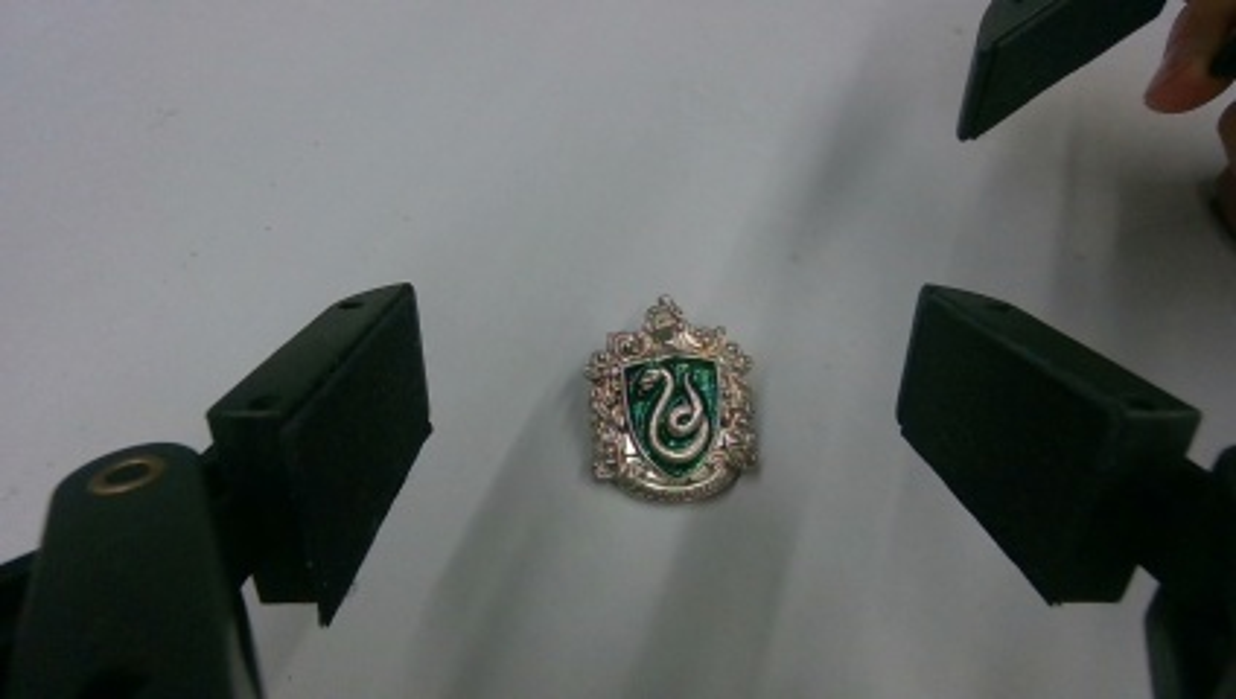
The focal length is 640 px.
Would you mind estimating how wide the silver crest badge is? [m] Leave out the unit. -> 0.032
How far away does the silver crest badge sit from the point where this was shot? [m] Leave out the unit. -> 0.125
